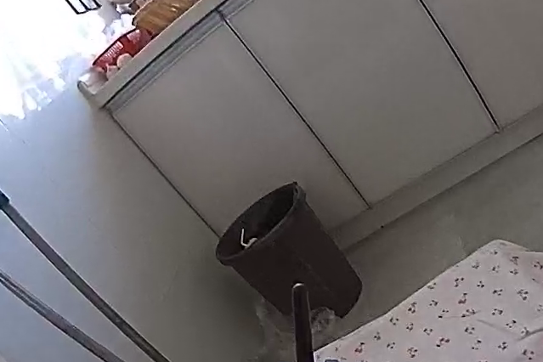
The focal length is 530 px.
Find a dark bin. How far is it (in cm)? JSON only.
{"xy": [277, 244], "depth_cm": 112.7}
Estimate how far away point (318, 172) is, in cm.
134.6
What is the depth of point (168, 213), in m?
1.311
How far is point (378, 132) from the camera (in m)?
1.275
